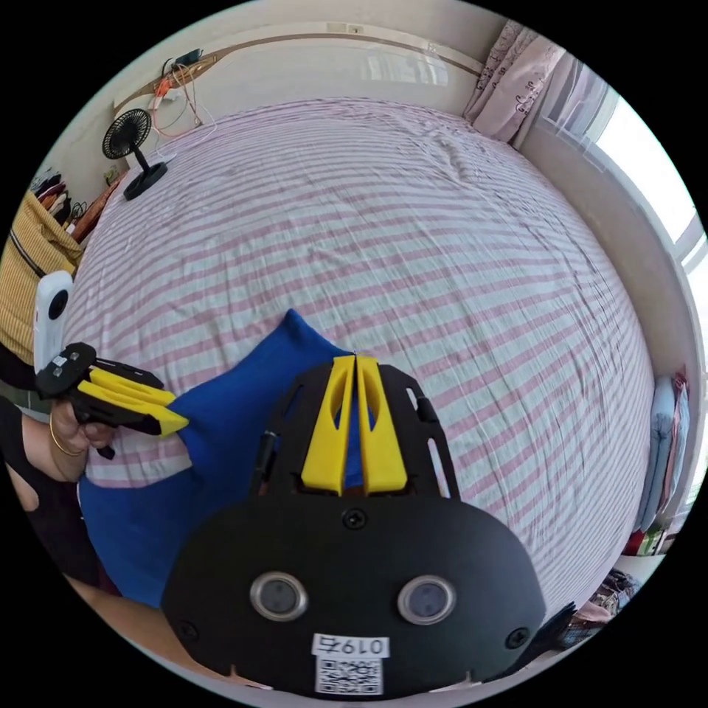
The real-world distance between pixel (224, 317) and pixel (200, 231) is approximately 26.0 cm.
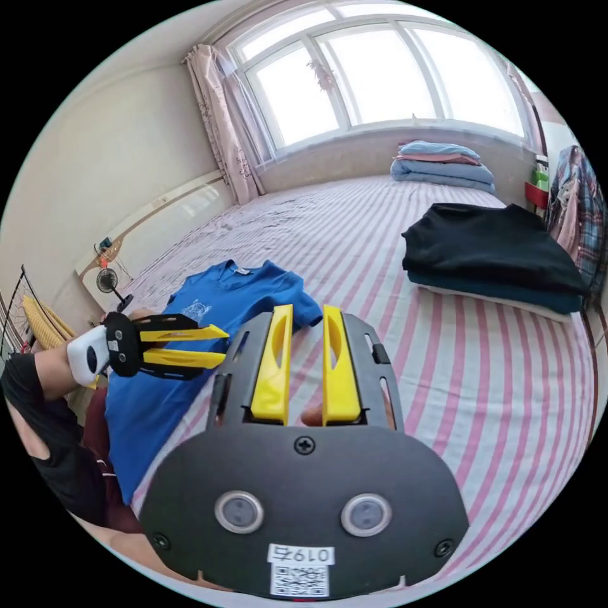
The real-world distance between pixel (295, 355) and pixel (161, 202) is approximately 308.4 cm.
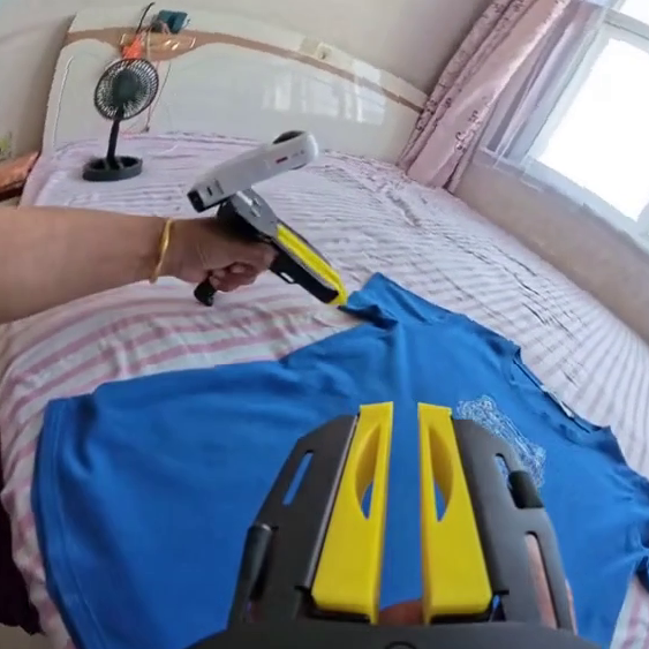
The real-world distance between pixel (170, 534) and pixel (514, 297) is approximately 129.2 cm.
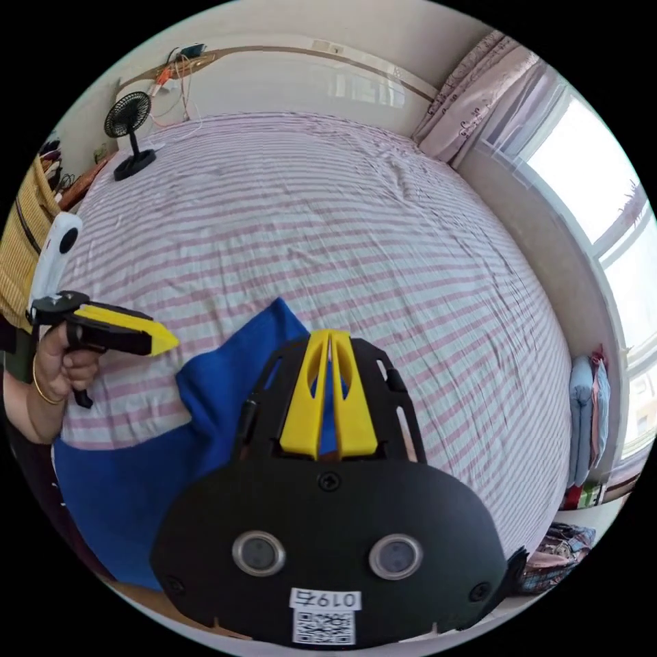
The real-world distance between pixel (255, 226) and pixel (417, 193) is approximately 81.6 cm.
